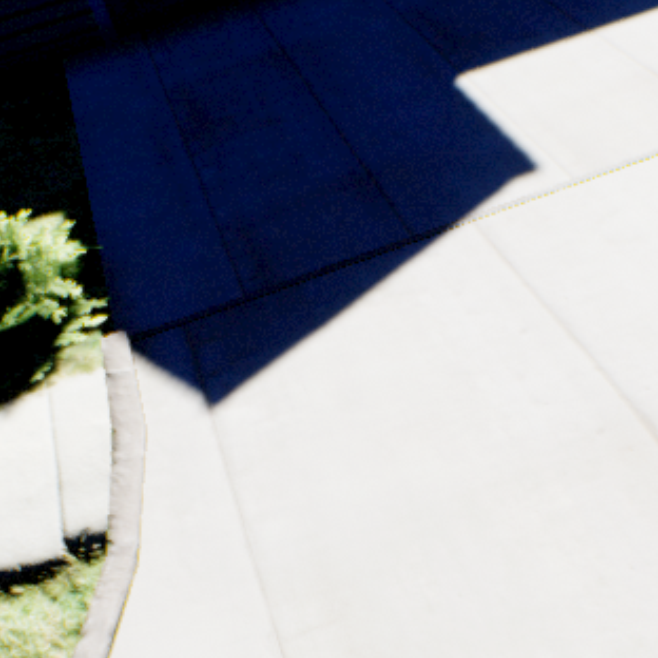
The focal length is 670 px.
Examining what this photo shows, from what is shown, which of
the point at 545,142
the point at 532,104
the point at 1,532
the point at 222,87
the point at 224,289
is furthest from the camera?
the point at 222,87

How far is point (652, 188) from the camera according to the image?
15.8 ft

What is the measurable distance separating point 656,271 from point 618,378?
945 millimetres

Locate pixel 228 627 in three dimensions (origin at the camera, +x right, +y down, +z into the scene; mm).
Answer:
(-478, 1427, 3033)

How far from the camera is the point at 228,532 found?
339 centimetres

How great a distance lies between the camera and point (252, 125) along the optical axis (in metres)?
6.43

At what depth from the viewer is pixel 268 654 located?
2.91 meters

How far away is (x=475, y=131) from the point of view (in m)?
5.74

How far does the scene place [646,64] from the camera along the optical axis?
600 cm

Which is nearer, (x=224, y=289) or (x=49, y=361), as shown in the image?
(x=49, y=361)

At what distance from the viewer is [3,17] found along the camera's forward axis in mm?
7824

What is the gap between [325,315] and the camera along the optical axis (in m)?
4.50

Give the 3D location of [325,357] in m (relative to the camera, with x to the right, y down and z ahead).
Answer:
(-0.02, 0.20, 4.19)

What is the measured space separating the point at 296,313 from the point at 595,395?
6.46 feet

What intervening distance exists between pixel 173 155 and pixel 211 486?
363 centimetres

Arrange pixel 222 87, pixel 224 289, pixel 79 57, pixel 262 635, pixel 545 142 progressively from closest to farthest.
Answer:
1. pixel 262 635
2. pixel 224 289
3. pixel 545 142
4. pixel 222 87
5. pixel 79 57

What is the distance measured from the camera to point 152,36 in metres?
8.20

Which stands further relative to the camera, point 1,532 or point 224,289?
point 224,289

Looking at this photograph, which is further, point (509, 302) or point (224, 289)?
point (224, 289)

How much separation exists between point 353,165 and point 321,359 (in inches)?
83.7

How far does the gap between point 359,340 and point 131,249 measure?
2.17 meters

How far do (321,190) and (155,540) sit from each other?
3.12 metres

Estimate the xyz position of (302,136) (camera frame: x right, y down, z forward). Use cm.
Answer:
(-22, -159, 616)
